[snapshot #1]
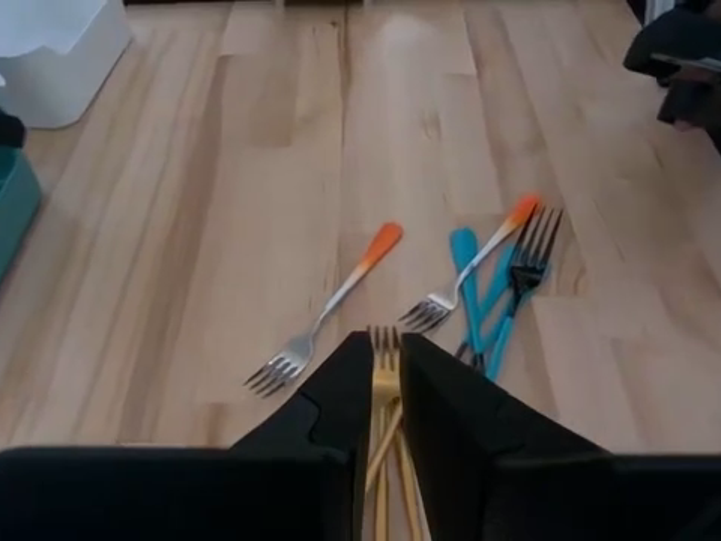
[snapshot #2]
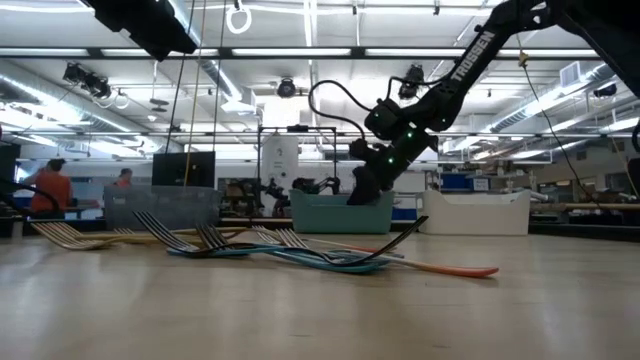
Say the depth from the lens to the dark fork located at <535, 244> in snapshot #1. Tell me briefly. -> 14.9 inches from the camera.
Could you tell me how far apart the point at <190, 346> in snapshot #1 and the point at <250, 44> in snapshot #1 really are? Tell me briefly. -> Approximately 14.8 inches.
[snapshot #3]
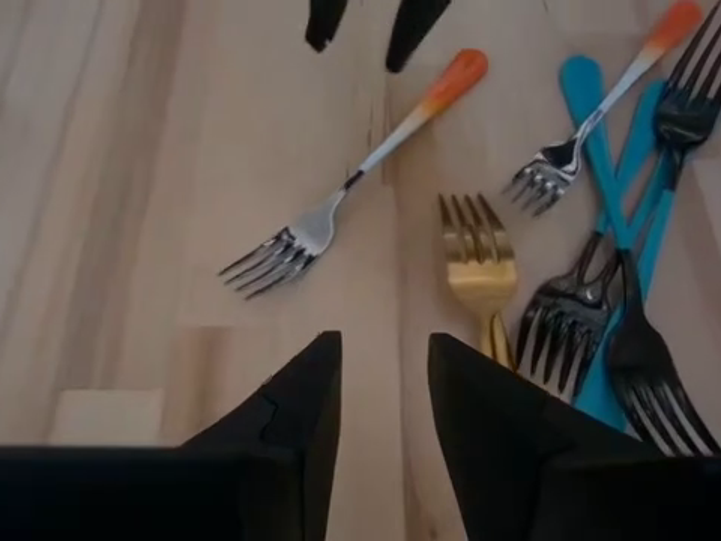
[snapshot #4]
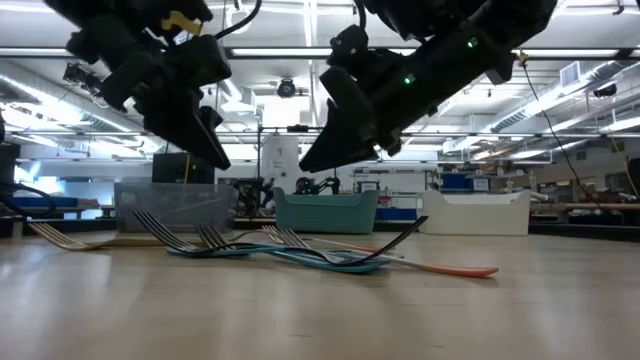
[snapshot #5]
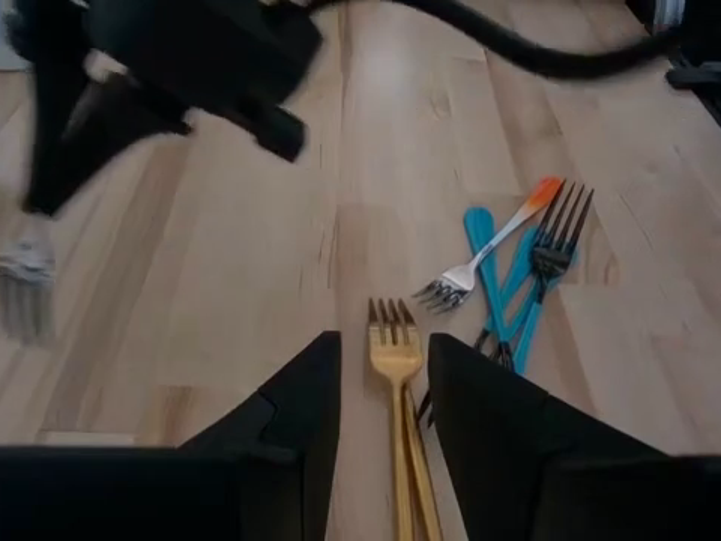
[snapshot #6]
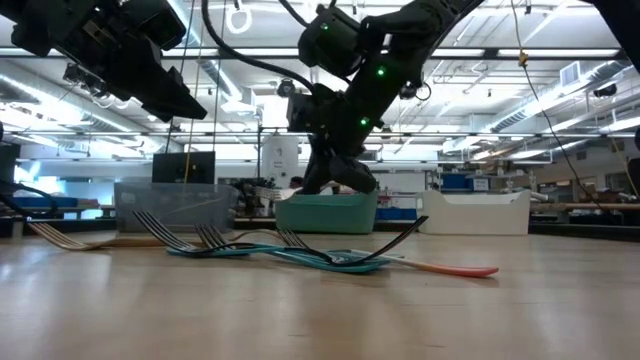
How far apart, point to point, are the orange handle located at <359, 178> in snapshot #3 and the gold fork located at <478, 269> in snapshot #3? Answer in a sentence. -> It's about 2.8 inches.
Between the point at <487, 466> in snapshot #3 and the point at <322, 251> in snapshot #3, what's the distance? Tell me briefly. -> Roughly 5.8 inches.
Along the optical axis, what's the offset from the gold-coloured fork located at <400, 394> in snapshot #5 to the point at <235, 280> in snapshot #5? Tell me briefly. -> About 1.6 inches further away.
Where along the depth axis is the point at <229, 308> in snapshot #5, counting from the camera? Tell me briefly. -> About 10.8 inches from the camera.
